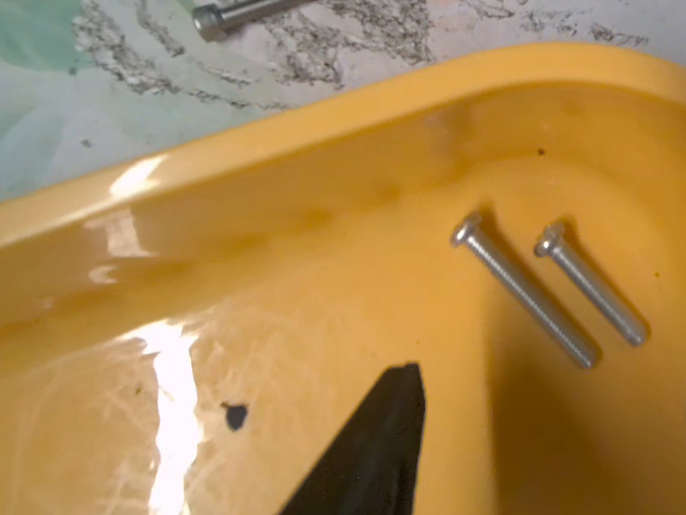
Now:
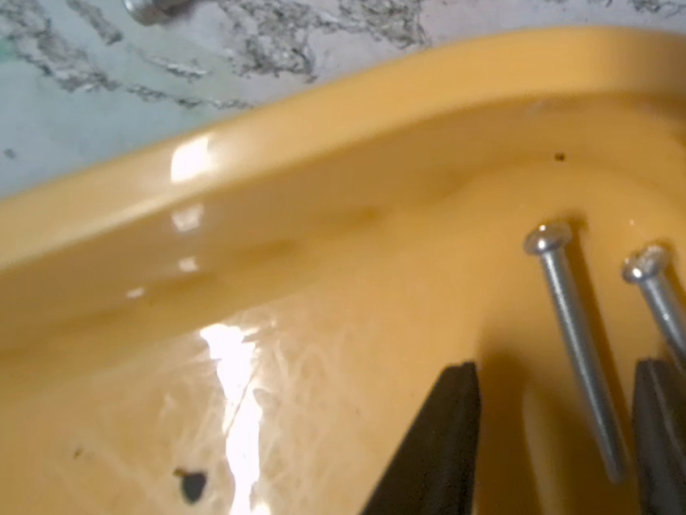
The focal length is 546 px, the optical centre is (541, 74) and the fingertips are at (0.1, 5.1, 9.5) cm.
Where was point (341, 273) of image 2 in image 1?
[364, 242]
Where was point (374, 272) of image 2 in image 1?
[389, 240]
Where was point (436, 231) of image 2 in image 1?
[439, 212]
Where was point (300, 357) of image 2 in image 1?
[328, 312]
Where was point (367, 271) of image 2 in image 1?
[383, 239]
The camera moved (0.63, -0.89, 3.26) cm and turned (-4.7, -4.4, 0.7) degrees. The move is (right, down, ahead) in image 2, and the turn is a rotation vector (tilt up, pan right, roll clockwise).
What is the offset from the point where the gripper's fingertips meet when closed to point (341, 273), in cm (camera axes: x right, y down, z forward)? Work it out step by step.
Match in image 1: (364, 242)
Lens distortion: small
Corrected for the turn = (364, 242) rotated by (4.7, 4.4, -0.7) degrees = (414, 193)
Shift in y = 193 − 273 = -80 px
Pixels from centre = 193 − 74 = 119 px
Depth = (focal length × move down − pixels from centre × move ahead) ÷ shift = (546 × (-0.89) − 119 × 3.26) ÷ (-80) = (-485.94 − 387.94) ÷ (-80) = -873.88 ÷ (-80) = 10.9 cm
Right of the camera ≈ -4.0 cm
Down from the camera ≈ 3.7 cm
Offset = (right, down, depth) − fingertips = (-4.0, 3.7, 10.9) − (0.1, 5.1, 9.5) = (-4.1, -1.4, 1.4) cm
Between the fingers? no
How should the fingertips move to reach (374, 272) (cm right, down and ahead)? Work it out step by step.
Match in image 1: (389, 240)
Lens distortion: small
Corrected for the turn = (389, 240) rotated by (4.7, 4.4, -0.7) degrees = (438, 191)
Shift in y = 191 − 272 = -81 px
Pixels from centre = 191 − 74 = 117 px
Depth = (focal length × move down − pixels from centre × move ahead) ÷ shift = (546 × (-0.89) − 117 × 3.26) ÷ (-81) = (-485.94 − 381.42) ÷ (-81) = -867.36 ÷ (-81) = 10.7 cm
Right of the camera ≈ -3.3 cm
Down from the camera ≈ 3.6 cm
Offset = (right, down, depth) − fingertips = (-3.3, 3.6, 10.7) − (0.1, 5.1, 9.5) = (-3.4, -1.5, 1.2) cm
Between the fingers? no
